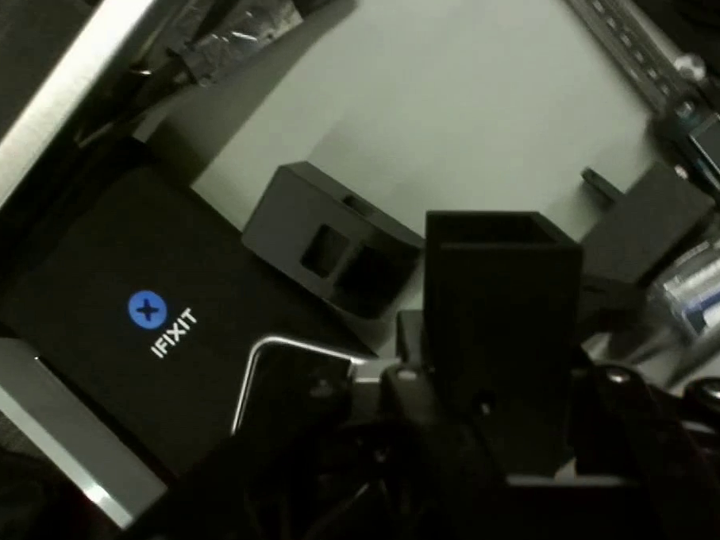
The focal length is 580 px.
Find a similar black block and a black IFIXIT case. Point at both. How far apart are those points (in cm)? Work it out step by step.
Similar black block: at (332, 241), depth ≈ 28.3 cm
Black IFIXIT case: at (124, 297), depth ≈ 31.3 cm
Offset across the image ≈ 11.7 cm
Depth offset = 31.3 − 28.3 = 3.0 cm
Distance = √(offset across the image² + depth offset²) = √(11.7² + 3.0²) = 12.1 cm
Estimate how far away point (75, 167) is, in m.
0.31
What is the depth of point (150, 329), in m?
0.32
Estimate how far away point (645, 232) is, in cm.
26.0
